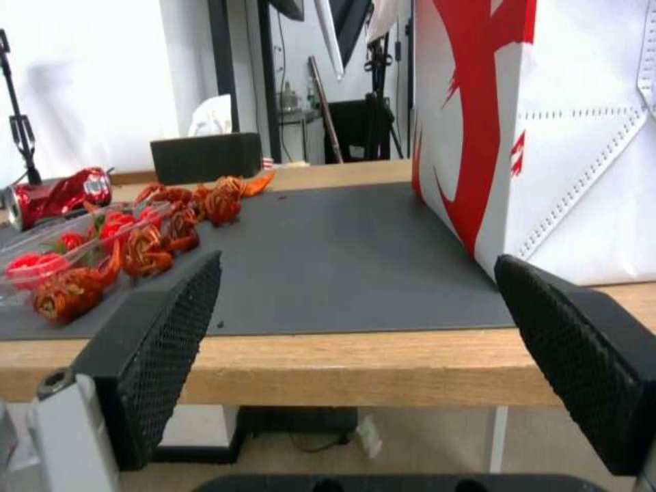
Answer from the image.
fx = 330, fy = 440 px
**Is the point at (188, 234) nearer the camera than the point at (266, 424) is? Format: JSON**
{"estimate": true}

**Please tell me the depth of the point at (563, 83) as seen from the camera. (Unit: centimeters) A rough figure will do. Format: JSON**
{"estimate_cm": 21}

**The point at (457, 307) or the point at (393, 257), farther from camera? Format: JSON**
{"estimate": "point at (393, 257)"}

